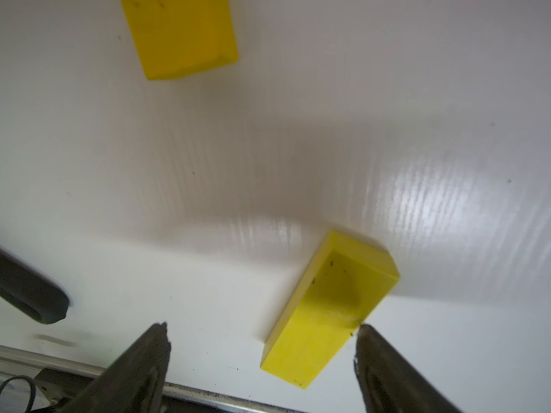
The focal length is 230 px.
The range from the camera to the point at (x=61, y=49) is 0.089 m.
The range from the camera to the point at (x=100, y=336) is 0.178 m.
The range from the camera to the point at (x=2, y=178) is 0.125 m.
The range from the camera to the point at (x=503, y=297) is 0.102 m.
The range from the camera to the point at (x=378, y=321) is 0.120 m.
The range from the camera to the point at (x=460, y=54) is 0.071 m.
Going straight from the point at (x=503, y=297) to the point at (x=165, y=252) covers 0.159 m.
The depth of the point at (x=165, y=252) is 0.126 m.
